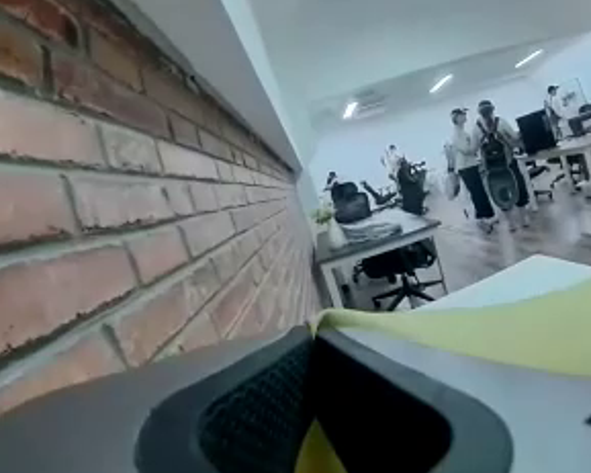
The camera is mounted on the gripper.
Measured from the camera, the spot at (410, 11) is 286.7 centimetres away.
Between the spot at (463, 41) and the spot at (228, 336), the one that lies farther from the camera is the spot at (463, 41).
The real-world distance between the spot at (463, 41) and the spot at (315, 29) is approximately 181.7 centimetres.
The camera is separated from the spot at (518, 279) by 75.9 centimetres.
In this image, the depth of the spot at (146, 146) is roughly 34.2 centimetres.
Looking through the camera, the spot at (315, 29) is about 295.3 centimetres away.
Between the spot at (146, 146) and the spot at (228, 336), the distance is 27.4 centimetres.
